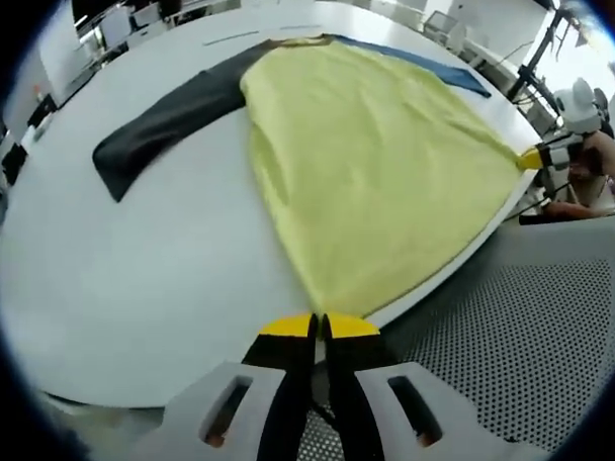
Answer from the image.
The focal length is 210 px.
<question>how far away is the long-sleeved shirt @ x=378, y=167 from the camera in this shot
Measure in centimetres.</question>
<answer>17.4 cm</answer>
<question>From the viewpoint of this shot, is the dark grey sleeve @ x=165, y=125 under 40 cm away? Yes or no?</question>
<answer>yes</answer>
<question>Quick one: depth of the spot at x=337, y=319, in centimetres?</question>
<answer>10.1 cm</answer>
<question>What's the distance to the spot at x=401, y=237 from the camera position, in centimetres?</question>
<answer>14.9 cm</answer>
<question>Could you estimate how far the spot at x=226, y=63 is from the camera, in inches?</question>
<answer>9.7 in</answer>
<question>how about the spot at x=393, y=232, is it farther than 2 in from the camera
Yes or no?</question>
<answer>yes</answer>
